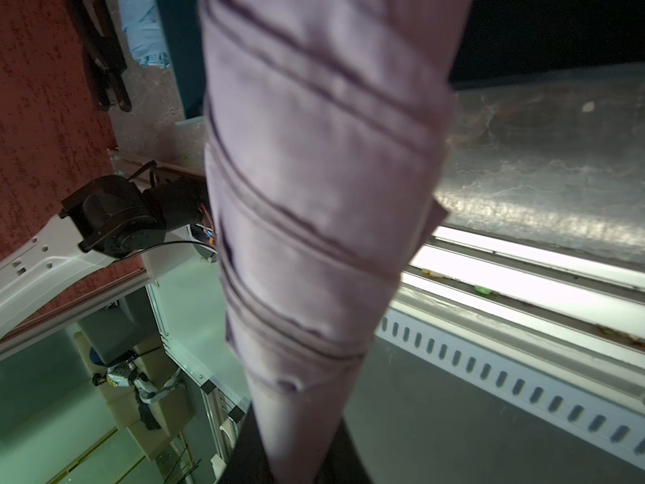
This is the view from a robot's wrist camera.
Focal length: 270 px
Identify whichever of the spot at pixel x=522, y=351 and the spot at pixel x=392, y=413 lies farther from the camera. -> the spot at pixel x=392, y=413
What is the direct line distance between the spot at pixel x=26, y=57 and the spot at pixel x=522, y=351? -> 30.5 in
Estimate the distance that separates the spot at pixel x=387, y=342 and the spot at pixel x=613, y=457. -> 6.4 in
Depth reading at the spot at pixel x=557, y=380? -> 8.7 in
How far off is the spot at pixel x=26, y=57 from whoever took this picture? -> 15.8 in
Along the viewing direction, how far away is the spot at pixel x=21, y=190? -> 17.1 in
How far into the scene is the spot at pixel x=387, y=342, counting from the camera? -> 11.7 in
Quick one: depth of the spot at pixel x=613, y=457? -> 8.6 in
